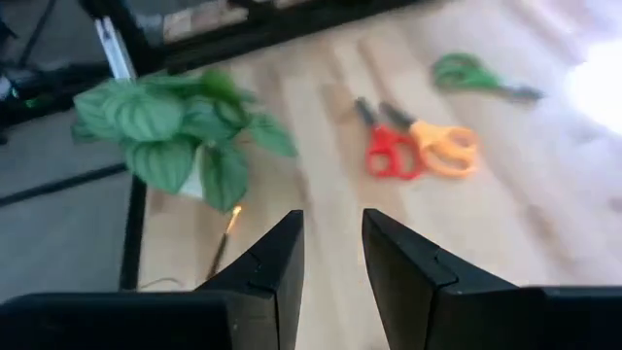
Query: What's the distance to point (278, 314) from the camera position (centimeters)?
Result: 6.2 cm.
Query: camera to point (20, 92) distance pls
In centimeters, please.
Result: 49.2 cm.
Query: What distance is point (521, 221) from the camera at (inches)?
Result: 10.9 in.
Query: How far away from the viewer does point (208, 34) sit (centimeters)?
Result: 50.0 cm.
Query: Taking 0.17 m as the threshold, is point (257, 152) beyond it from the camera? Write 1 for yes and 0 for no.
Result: 1
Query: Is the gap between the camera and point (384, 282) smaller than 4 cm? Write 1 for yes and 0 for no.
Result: 0
